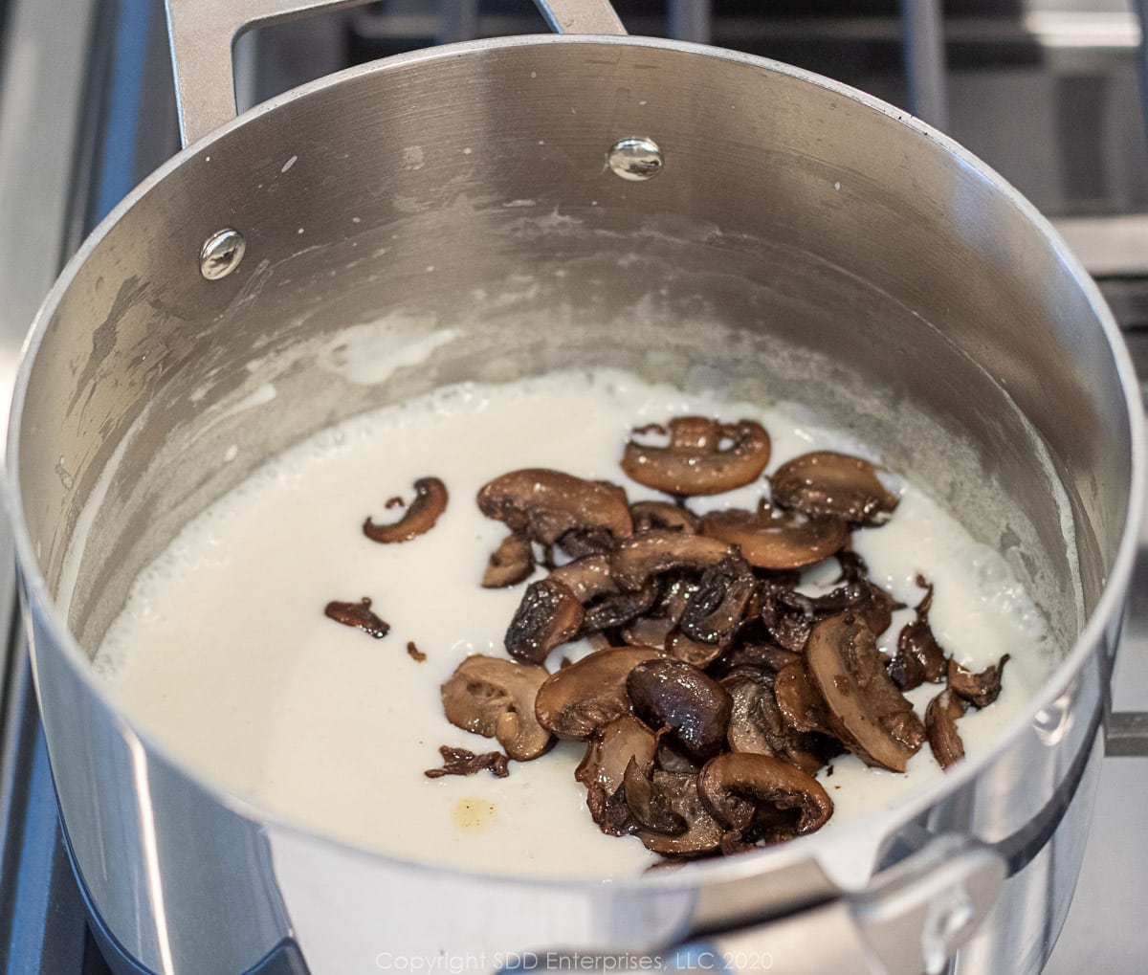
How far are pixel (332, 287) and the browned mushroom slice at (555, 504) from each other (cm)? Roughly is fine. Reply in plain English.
That's roughly 7 cm.

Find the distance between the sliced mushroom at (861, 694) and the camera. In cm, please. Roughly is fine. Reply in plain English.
Approximately 45 cm.

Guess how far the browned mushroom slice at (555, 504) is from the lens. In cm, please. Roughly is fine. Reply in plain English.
That's 49 cm.

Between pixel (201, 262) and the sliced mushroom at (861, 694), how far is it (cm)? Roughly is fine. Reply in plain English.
The distance is about 15 cm.

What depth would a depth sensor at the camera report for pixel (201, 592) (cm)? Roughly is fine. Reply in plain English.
Looks like 49 cm.

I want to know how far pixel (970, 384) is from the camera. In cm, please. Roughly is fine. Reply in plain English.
Estimated at 48 cm.

